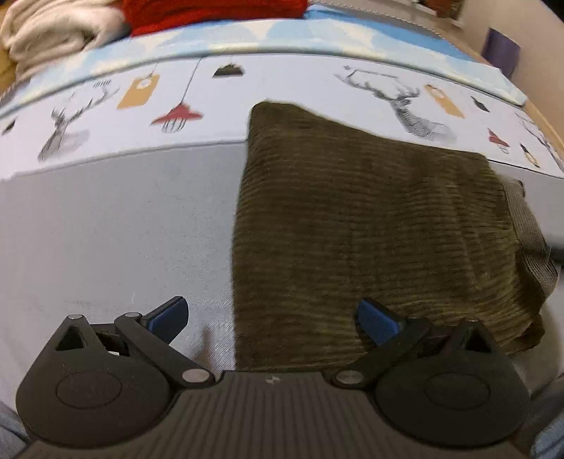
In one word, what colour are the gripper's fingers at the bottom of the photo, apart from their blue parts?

Black

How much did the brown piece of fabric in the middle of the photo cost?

The photo doesn't show its price, so I can't tell.

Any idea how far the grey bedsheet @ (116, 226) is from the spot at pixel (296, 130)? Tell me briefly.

The distance is about 20.5 centimeters.

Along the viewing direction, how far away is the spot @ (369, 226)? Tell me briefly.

Close to 19.9 centimeters.

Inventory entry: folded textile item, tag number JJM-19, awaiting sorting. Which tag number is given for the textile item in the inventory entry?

The tag number given is JJM-19.

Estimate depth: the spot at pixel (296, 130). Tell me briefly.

Approximately 23.3 centimeters.

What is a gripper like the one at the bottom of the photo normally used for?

It is used for grasping and moving objects.

